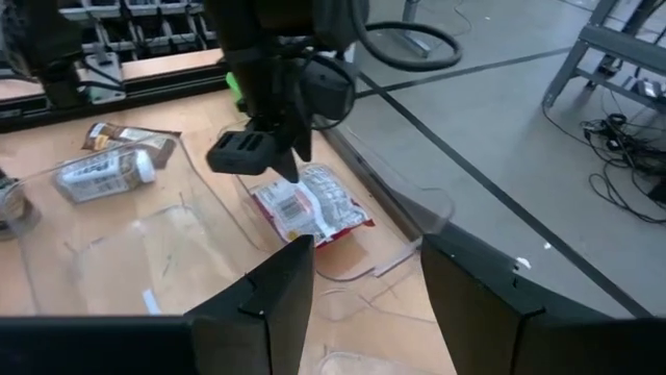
jaw tip to the packet located at 308,207 distance: 29.1 cm
